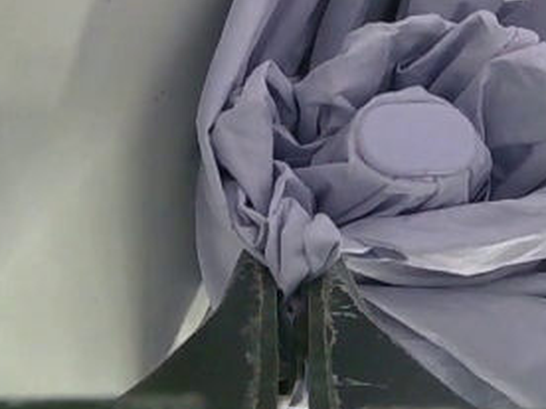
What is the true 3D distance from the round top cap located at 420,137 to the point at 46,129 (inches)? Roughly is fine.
3 in
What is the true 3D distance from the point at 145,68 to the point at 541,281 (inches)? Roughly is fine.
4 in
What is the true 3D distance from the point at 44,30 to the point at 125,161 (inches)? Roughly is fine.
2 in
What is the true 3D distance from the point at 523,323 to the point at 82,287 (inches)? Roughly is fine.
4 in
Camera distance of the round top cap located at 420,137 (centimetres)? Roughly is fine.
16 cm
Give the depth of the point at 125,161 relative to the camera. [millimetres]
146 mm
